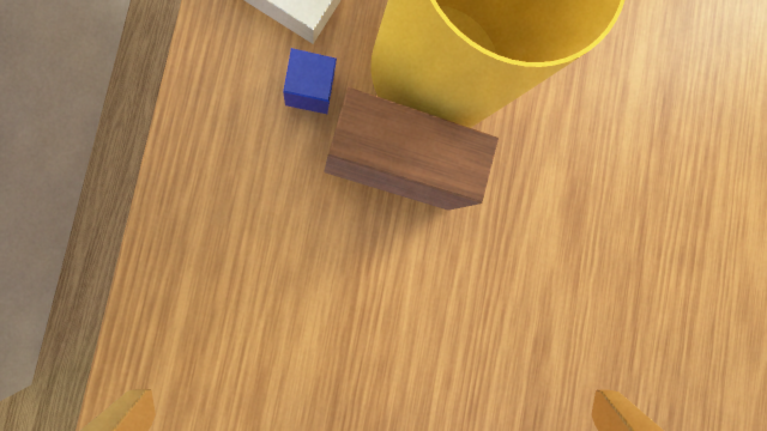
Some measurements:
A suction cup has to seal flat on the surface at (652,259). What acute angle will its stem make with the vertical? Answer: 0°
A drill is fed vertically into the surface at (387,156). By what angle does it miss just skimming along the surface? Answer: 90°
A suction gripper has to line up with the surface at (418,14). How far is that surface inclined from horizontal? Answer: 90°
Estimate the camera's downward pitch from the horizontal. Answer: 80°
